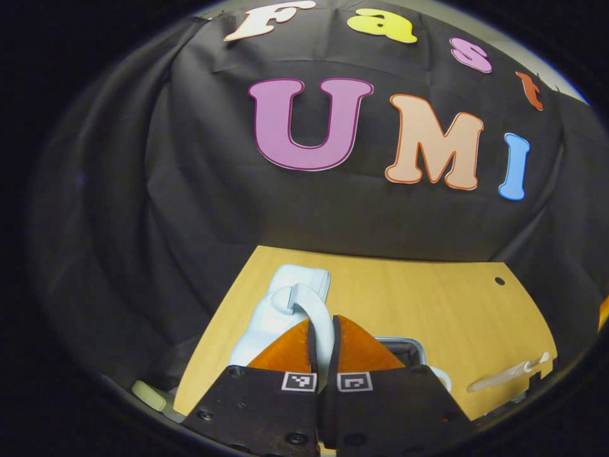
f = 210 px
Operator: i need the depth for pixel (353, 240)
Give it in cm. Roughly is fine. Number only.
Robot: 64
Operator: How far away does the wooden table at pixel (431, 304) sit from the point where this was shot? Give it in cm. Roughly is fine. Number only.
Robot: 44
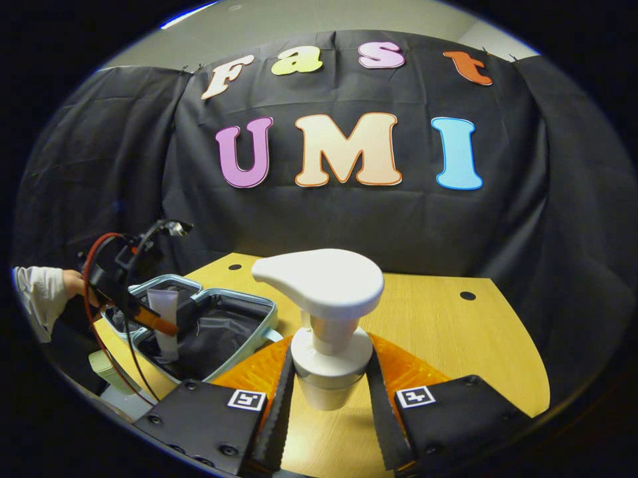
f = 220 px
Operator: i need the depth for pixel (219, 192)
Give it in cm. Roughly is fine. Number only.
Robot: 85
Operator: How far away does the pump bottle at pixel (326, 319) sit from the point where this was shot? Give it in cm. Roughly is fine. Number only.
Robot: 7
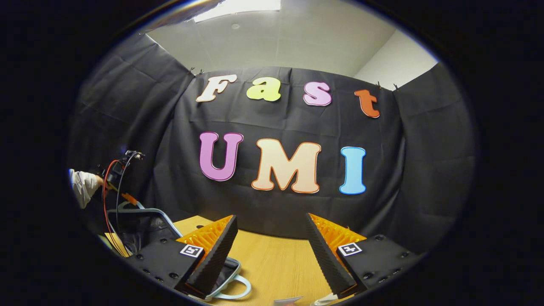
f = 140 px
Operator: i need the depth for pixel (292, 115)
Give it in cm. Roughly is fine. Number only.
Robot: 82
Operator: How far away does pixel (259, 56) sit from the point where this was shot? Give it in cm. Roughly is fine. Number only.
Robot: 186
